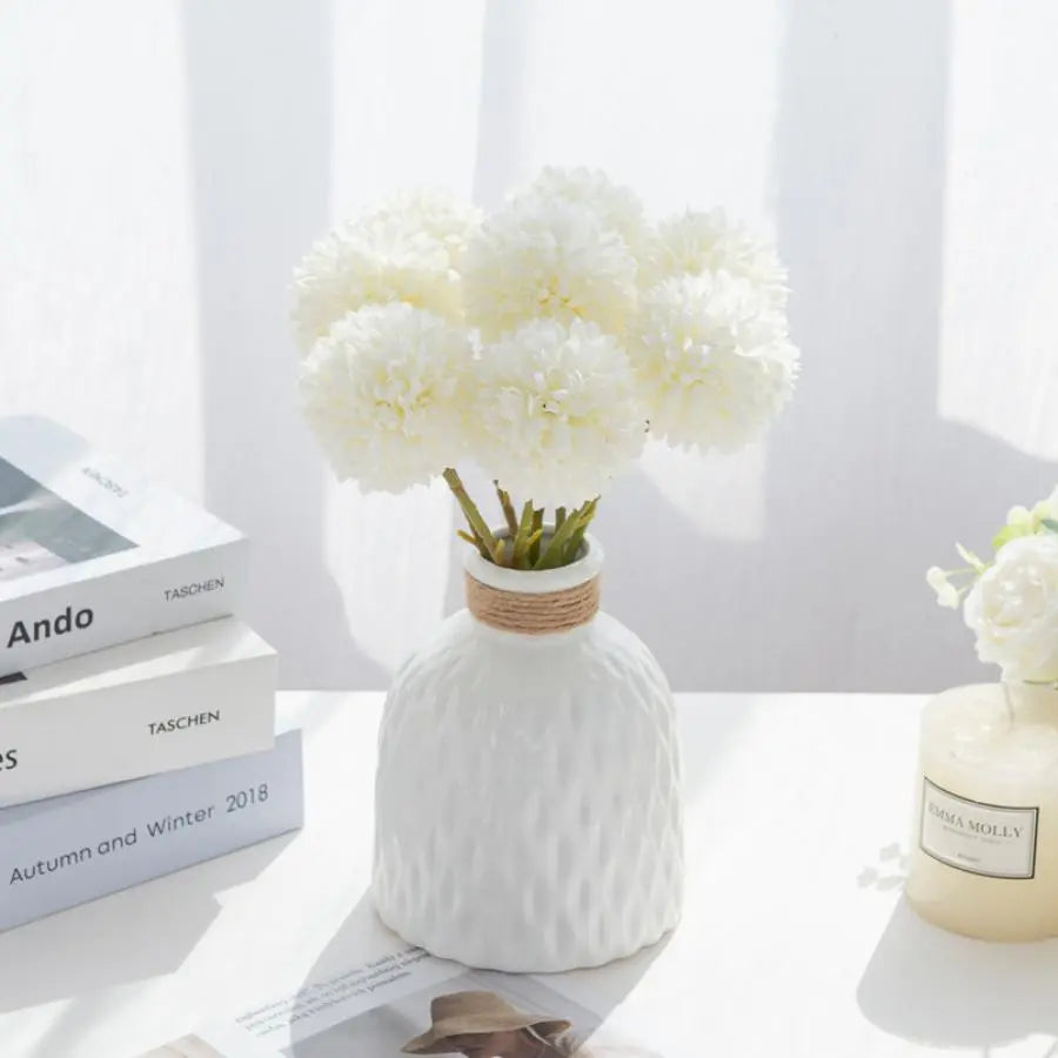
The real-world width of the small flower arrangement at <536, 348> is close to 146 millimeters.
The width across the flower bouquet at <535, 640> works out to 135 millimeters.
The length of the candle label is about 40 millimeters.
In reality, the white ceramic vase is 97 millimeters wide.
